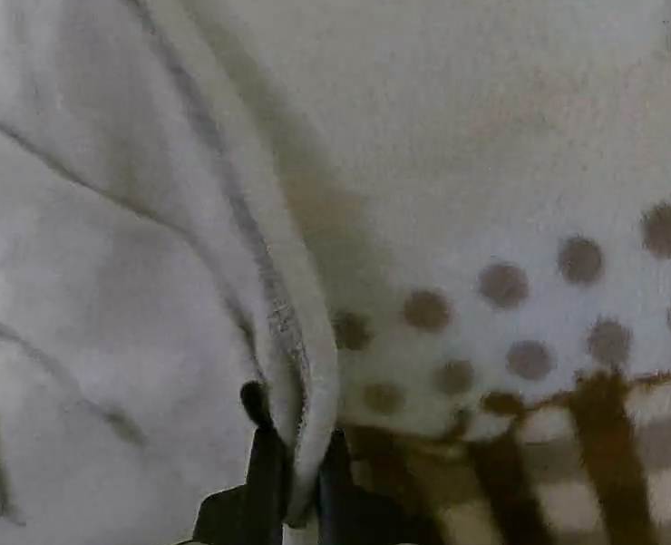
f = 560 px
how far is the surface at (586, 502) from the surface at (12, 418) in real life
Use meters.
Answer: around 0.200 m
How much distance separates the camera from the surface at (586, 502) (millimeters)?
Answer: around 125 mm
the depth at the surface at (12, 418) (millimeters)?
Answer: around 186 mm
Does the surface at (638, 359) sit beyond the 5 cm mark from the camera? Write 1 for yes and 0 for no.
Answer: 1
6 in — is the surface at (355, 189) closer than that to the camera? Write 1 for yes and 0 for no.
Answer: 1
